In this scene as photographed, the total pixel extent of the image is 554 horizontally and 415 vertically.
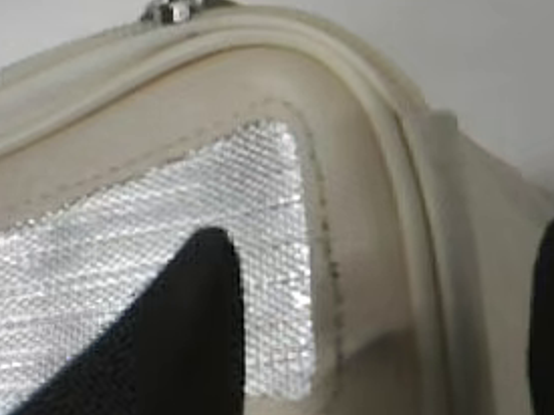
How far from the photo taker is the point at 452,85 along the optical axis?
243 mm

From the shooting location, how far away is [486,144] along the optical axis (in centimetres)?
23.6

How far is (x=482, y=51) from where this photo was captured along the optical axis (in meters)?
0.241

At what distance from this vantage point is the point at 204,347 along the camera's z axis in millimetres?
104

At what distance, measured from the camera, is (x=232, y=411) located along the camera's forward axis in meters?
0.118

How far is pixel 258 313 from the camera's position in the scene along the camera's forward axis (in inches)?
5.14

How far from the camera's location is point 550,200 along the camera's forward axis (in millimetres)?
225
